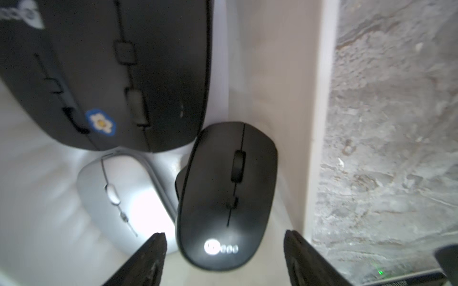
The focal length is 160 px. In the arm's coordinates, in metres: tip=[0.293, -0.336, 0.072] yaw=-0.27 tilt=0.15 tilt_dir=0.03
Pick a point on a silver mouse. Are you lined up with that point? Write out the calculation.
Silver mouse: pixel (119, 197)
Going straight down, the gripper lands at: (224, 236)
Gap right in the picture ≈ -0.072 m
Gap up in the picture ≈ 0.007 m
Picture right, in the arm's axes = (cos(yaw), sin(yaw)) = (cos(-0.27), sin(-0.27)) = (0.964, -0.267)
Picture up, in the arm's axes = (-sin(yaw), cos(yaw)) = (0.267, 0.964)
Move = gap right × picture right + gap up × picture up = -0.072 × (0.964, -0.267) + 0.007 × (0.267, 0.964) = (-0.068, 0.026) m
Target = tip + move = (0.293, -0.336) + (-0.068, 0.026) = (0.225, -0.310) m
Distance to move = √((-0.068)² + 0.026²) = 0.073 m
Lined up (within 0.02 m)? 0.073 ≥ 0.02, so no
